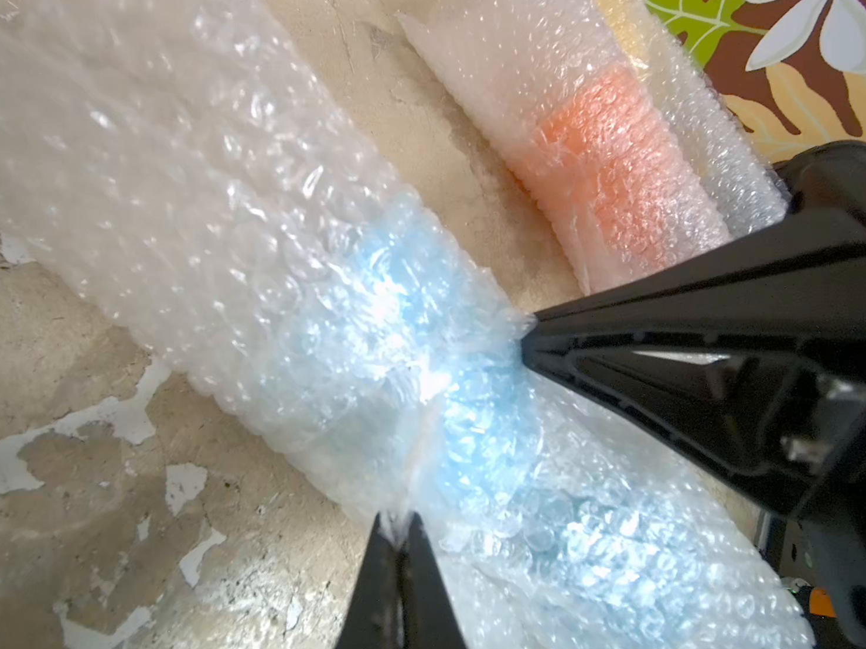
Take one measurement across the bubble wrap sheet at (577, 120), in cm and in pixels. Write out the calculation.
True span ≈ 15.4 cm
Edge pixels: (511, 167), (680, 50)
Apparent span = √((680 - 511)² + (167 - 50)²) = 206 px
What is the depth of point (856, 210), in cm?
9.5
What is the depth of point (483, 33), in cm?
24.6
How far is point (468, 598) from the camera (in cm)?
13.2
